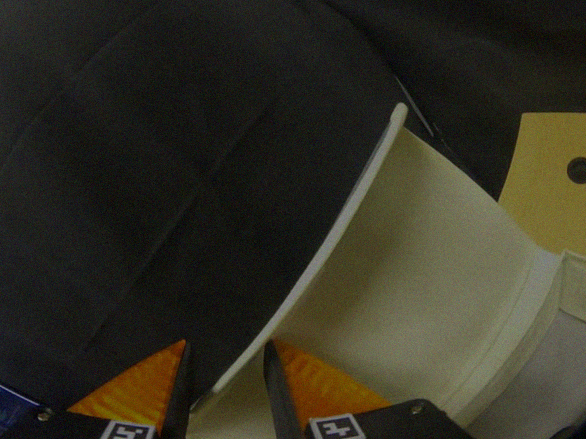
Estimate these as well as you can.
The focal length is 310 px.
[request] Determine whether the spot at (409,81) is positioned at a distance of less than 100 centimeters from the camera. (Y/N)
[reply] Y
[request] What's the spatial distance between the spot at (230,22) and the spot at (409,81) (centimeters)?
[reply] 48.5 centimeters
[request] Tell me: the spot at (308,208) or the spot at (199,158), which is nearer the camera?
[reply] The spot at (199,158)
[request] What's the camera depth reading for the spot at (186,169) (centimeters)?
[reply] 61.6 centimeters
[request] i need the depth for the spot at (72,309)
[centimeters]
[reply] 54.1 centimeters
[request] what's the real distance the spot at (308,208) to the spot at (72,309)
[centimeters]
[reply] 61.1 centimeters
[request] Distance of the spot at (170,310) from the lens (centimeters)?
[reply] 65.1 centimeters
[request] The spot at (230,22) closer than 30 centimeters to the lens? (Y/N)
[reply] N
